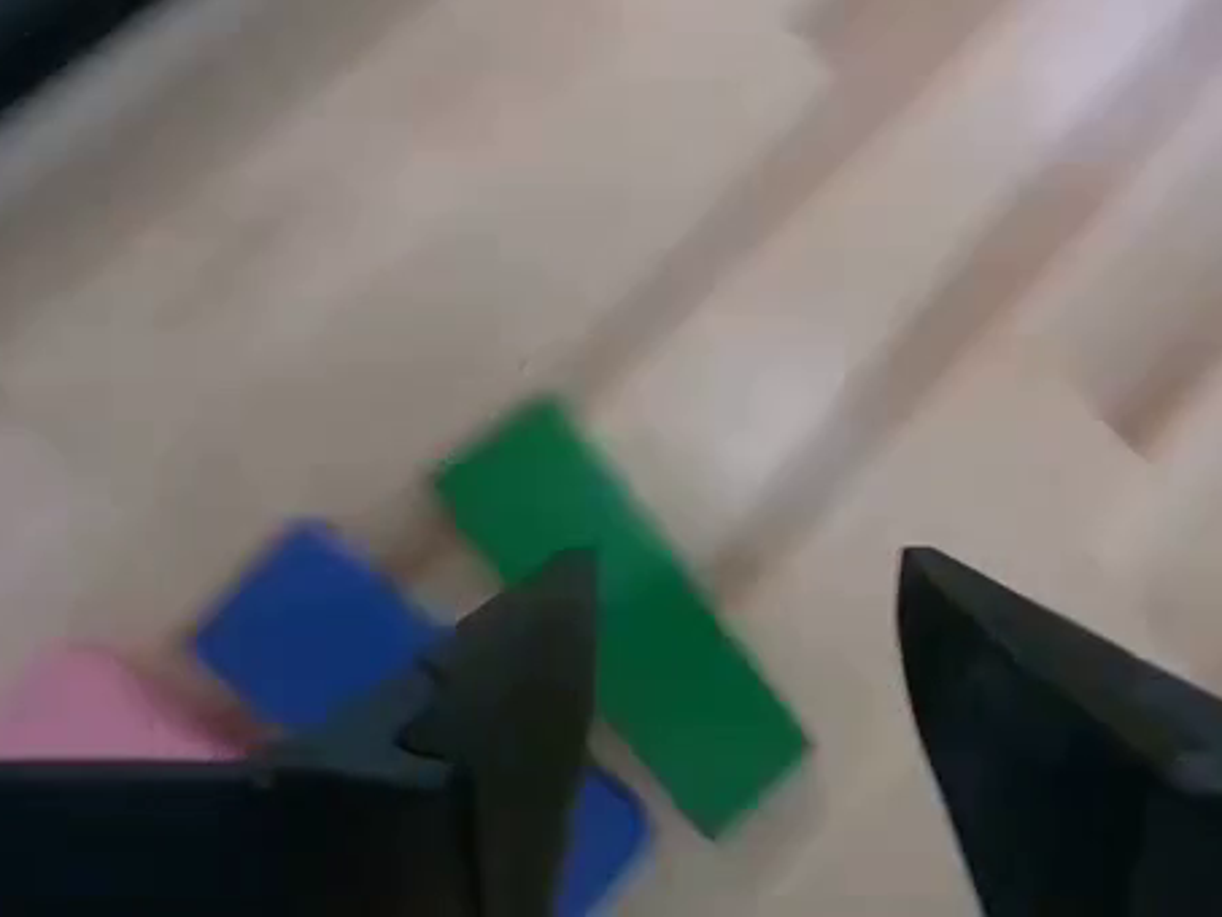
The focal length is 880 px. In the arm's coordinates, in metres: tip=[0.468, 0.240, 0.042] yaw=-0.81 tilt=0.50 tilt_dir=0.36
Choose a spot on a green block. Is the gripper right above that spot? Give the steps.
Green block: pixel (538, 500)
Spot straight below the gripper: (699, 578)
Offset right in the picture: about -0.026 m
Offset up in the picture: about 0.012 m
Picture right, in the arm's axes = (cos(yaw), sin(yaw)) = (cos(-0.81), sin(-0.81)) = (0.689, -0.724)
Picture up, in the arm's axes = (-sin(yaw), cos(yaw)) = (0.724, 0.689)
Move = offset right * picture right + offset up * picture up = -0.026 * (0.689, -0.724) + 0.012 * (0.724, 0.689) = (-0.009, 0.027) m
Goal = tip + move = (0.468, 0.240) + (-0.009, 0.027) = (0.459, 0.267) m
Distance to move = sqrt((-0.009)^2 + 0.027^2) = 0.028 m
Lined up (within 0.02 m)? 0.028 >= 0.02, so no
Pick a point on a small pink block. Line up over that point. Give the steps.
Small pink block: pixel (82, 710)
Spot straight below the gripper: (699, 578)
Offset right in the picture: about -0.088 m
Offset up in the picture: about -0.018 m
Picture right, in the arm's axes = (cos(yaw), sin(yaw)) = (cos(-0.81), sin(-0.81)) = (0.689, -0.724)
Picture up, in the arm's axes = (-sin(yaw), cos(yaw)) = (0.724, 0.689)
Move = offset right * picture right + offset up * picture up = -0.088 * (0.689, -0.724) + (-0.018) * (0.724, 0.689) = (-0.074, 0.051) m
Goal = tip + move = (0.468, 0.240) + (-0.074, 0.051) = (0.394, 0.291) m
Distance to move = sqrt((-0.074)^2 + 0.051^2) = 0.090 m
Lined up to begin with (within 0.02 m)? 0.090 >= 0.02, so no
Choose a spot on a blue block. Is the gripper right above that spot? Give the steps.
Blue block: pixel (314, 632)
Spot straight below the gripper: (699, 578)
Offset right in the picture: about -0.059 m
Offset up in the picture: about -0.008 m
Picture right, in the arm's axes = (cos(yaw), sin(yaw)) = (cos(-0.81), sin(-0.81)) = (0.689, -0.724)
Picture up, in the arm's axes = (-sin(yaw), cos(yaw)) = (0.724, 0.689)
Move = offset right * picture right + offset up * picture up = -0.059 * (0.689, -0.724) + (-0.008) * (0.724, 0.689) = (-0.046, 0.037) m
Goal = tip + move = (0.468, 0.240) + (-0.046, 0.037) = (0.422, 0.277) m
Distance to move = sqrt((-0.046)^2 + 0.037^2) = 0.059 m
Lined up (within 0.02 m)? 0.059 >= 0.02, so no
